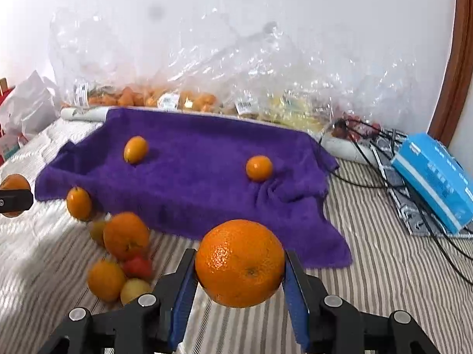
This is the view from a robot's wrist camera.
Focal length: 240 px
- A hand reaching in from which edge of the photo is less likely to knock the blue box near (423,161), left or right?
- left
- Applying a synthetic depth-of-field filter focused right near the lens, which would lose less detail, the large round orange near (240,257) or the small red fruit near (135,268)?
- the large round orange
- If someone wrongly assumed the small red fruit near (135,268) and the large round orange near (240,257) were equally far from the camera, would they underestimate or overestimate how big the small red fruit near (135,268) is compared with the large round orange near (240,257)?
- underestimate
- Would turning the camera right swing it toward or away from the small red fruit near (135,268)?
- away from
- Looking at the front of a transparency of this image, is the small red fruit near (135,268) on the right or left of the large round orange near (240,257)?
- left
